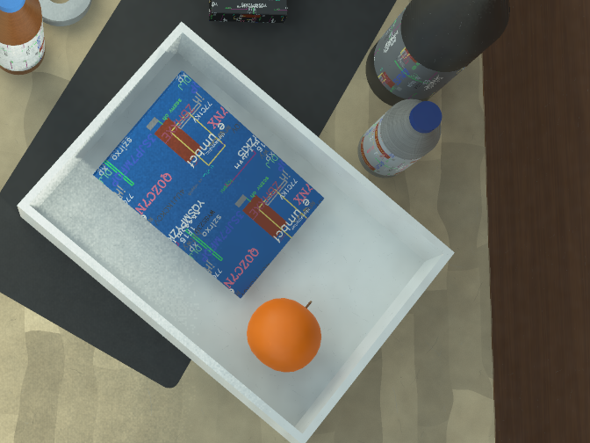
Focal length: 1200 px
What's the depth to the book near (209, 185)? About 1.27 m
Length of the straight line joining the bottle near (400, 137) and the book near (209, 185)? About 0.21 m
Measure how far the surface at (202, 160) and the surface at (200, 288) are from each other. About 0.14 m
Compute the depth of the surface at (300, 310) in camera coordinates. About 1.25 m
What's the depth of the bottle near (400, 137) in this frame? About 1.23 m
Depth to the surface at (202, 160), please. About 1.26 m
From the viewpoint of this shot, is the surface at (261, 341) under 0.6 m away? No
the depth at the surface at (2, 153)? About 1.29 m
